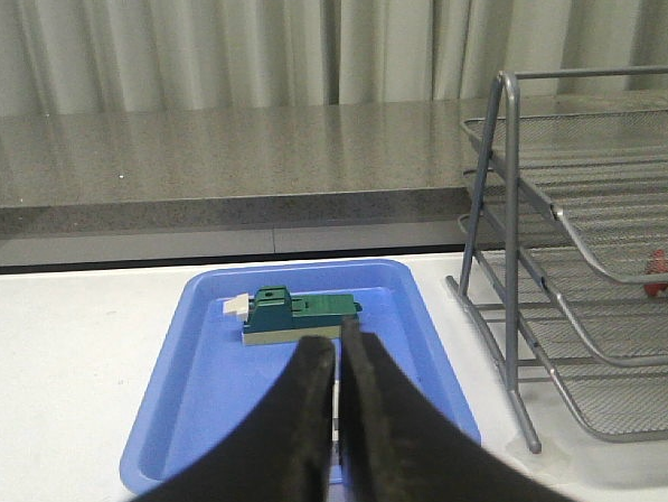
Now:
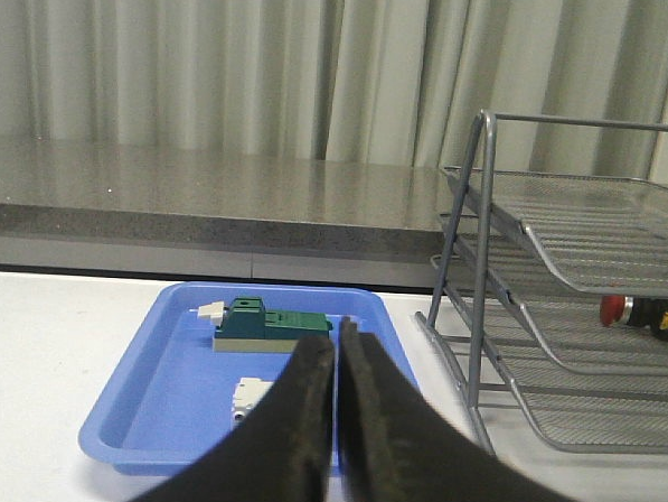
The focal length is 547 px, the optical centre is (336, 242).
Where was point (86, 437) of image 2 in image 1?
[128, 466]
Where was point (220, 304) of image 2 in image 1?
[245, 297]
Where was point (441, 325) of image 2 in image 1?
[474, 288]
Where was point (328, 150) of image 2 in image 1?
[341, 91]
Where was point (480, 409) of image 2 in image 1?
[521, 387]
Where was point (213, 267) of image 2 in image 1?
[235, 246]
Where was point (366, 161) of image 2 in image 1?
[382, 100]
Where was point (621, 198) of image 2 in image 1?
[660, 133]
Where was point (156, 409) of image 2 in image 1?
[193, 420]
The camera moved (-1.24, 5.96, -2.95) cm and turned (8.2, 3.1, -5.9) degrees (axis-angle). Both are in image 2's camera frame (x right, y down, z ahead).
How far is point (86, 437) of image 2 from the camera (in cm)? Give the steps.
In image 1: (128, 466)
Lens distortion: small
Corrected for the turn = (128, 466) rotated by (-8.2, -3.1, 5.9) degrees = (48, 544)
Parallax in y = 544 − 437 = 107 px
Pixels from centre = 544 − 242 = 302 px
Depth = (focal length × move down − pixels from centre × move ahead) ÷ parallax = (547 × 5.96 − 302 × (-2.95)) ÷ 107 = (3260.12 − (-890.9)) ÷ 107 = 4151.02 ÷ 107 = 38.8 cm
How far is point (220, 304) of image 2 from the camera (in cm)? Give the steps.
In image 1: (245, 297)
Lens distortion: small
Corrected for the turn = (245, 297) rotated by (-8.2, -3.1, 5.9) degrees = (202, 367)
Parallax in y = 367 − 304 = 63 px
Pixels from centre = 367 − 242 = 125 px
Depth = (focal length × move down − pixels from centre × move ahead) ÷ parallax = (547 × 5.96 − 125 × (-2.95)) ÷ 63 = (3260.12 − (-368.75)) ÷ 63 = 3628.87 ÷ 63 = 57.6 cm
